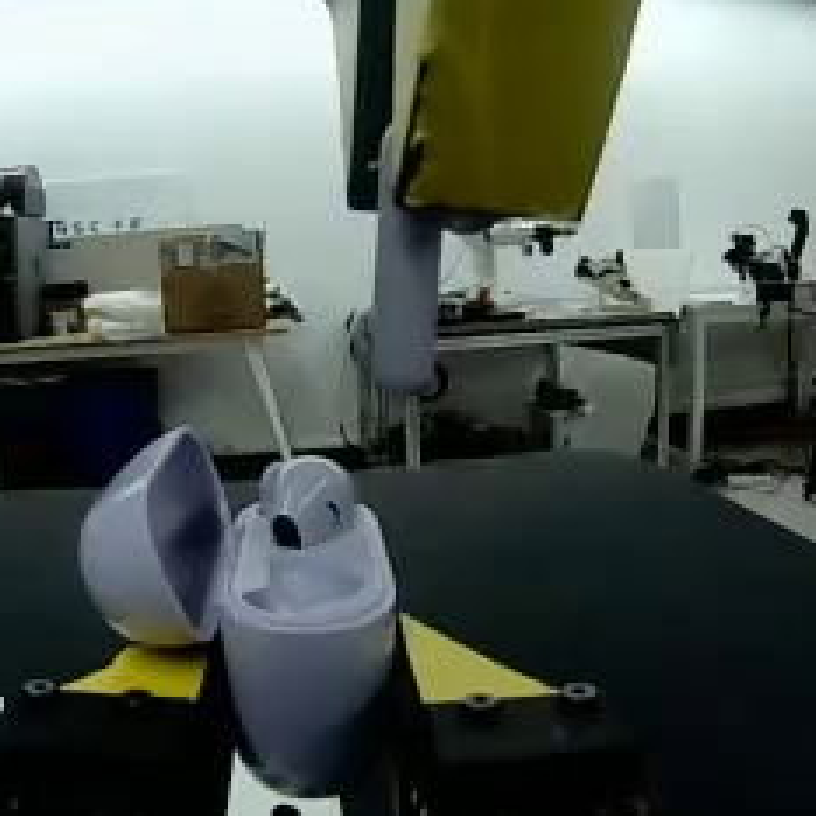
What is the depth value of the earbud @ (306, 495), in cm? From the viewpoint of this photo, the earbud @ (306, 495) is 10.8 cm away.
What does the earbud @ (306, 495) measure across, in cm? The earbud @ (306, 495) measures 1.4 cm across.
